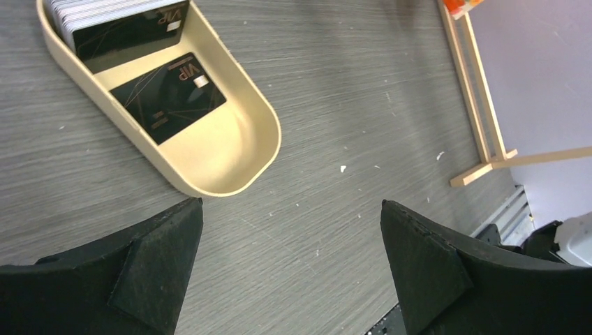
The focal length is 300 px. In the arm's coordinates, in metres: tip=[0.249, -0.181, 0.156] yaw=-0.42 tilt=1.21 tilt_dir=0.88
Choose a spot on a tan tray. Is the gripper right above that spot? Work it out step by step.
Tan tray: at (214, 157)
Going straight down, the gripper lands at: (199, 223)
Error right in the image ~ 0.007 m
Error up in the image ~ 0.059 m
Image right, in the arm's axes = (cos(yaw), sin(yaw)) = (cos(-0.42), sin(-0.42)) = (0.913, -0.408)
Image up, in the arm's axes = (-sin(yaw), cos(yaw)) = (0.408, 0.913)
Move = error right * image right + error up * image up = 0.007 * (0.913, -0.408) + 0.059 * (0.408, 0.913) = (0.030, 0.051) m
Target = tip + move = (0.249, -0.181) + (0.030, 0.051) = (0.279, -0.130) m
Length of the move = sqrt(0.030**2 + 0.051**2) = 0.059 m
Lined up (within 0.02 m)? 0.059 >= 0.02, so no
